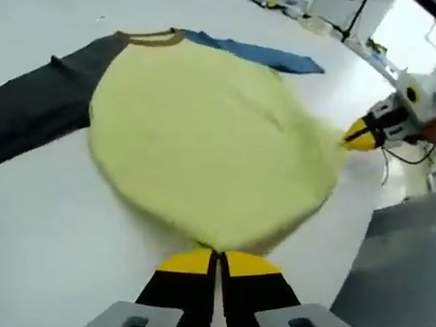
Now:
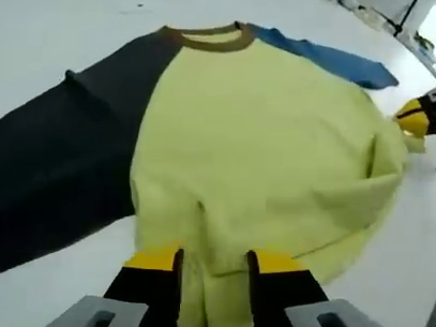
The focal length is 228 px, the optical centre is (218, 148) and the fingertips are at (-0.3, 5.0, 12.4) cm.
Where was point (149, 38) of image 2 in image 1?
[106, 38]
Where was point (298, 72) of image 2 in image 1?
[219, 61]
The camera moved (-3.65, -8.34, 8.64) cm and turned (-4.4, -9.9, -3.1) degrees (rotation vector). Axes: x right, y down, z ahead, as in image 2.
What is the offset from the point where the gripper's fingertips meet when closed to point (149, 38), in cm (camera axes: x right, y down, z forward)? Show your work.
Same point in image 1: (106, 38)
Lens distortion: too large to triangulate
Estimated depth ≈ 23.4 cm
Right of the camera ≈ -8.1 cm
Down from the camera ≈ -12.8 cm
Offset = (right, down, depth) - fingertips = (-8.1, -12.8, 23.4) - (-0.3, 5.0, 12.4) = (-7.8, -17.8, 11.0) cm
Would closing now pinch that exact spot? no
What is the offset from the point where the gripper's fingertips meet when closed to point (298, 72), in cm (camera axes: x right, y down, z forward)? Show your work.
Same point in image 1: (219, 61)
Lens distortion: too large to triangulate
Estimated depth ≈ 27.4 cm
Right of the camera ≈ 10.4 cm
Down from the camera ≈ -10.0 cm
Offset = (right, down, depth) - fingertips = (10.4, -10.0, 27.4) - (-0.3, 5.0, 12.4) = (10.7, -15.0, 15.0) cm
Would closing now pinch that exact spot? no
